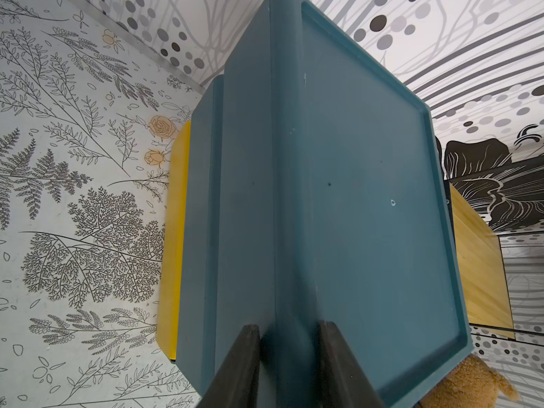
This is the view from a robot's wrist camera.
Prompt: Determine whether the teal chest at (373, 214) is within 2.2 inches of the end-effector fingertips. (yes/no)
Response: no

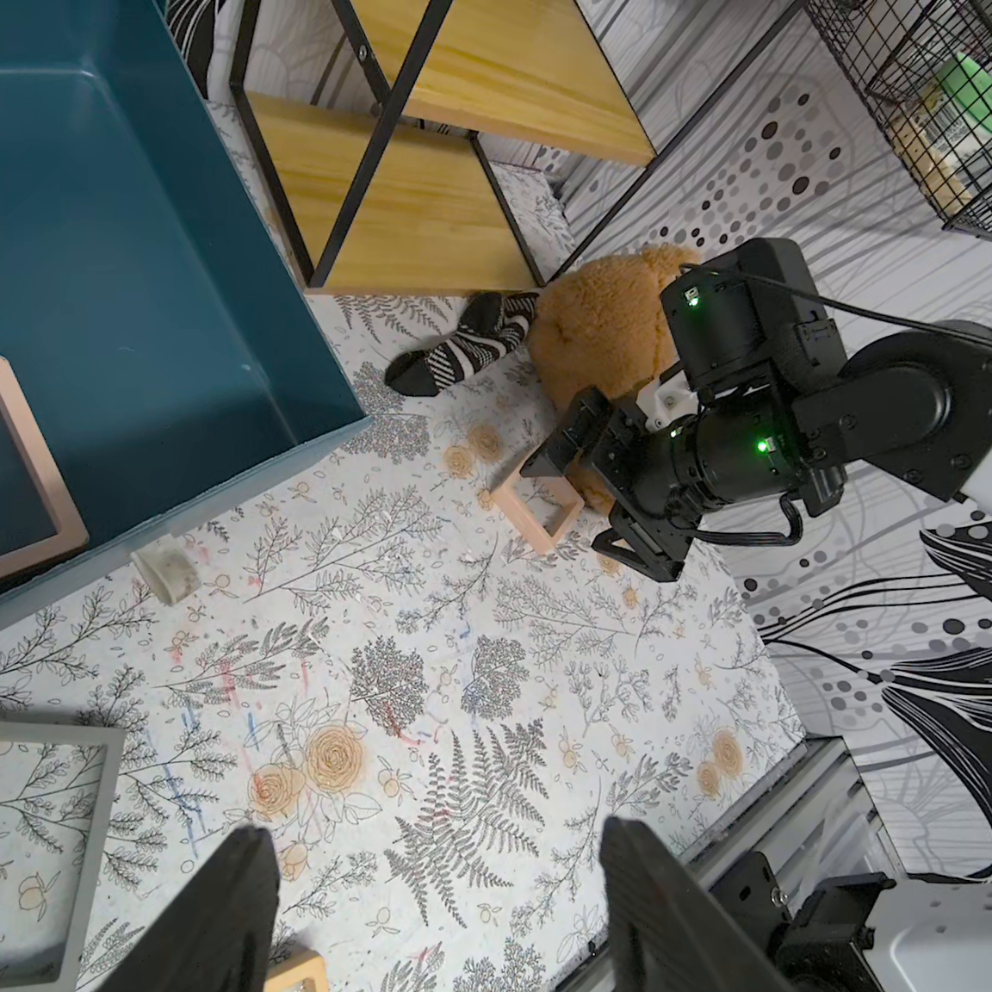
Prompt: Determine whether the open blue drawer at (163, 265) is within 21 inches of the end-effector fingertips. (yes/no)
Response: yes

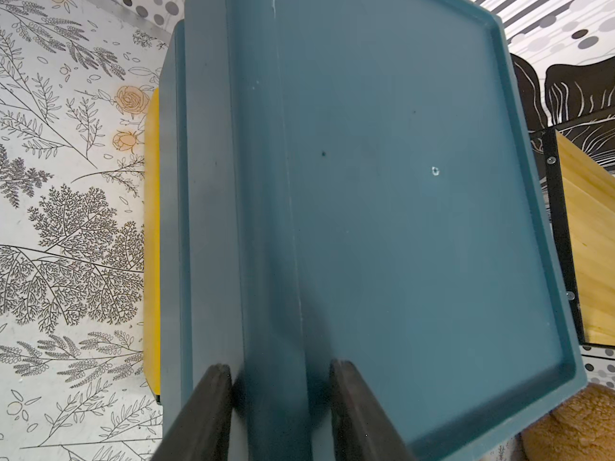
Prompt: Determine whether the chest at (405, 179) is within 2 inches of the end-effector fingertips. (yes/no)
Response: no

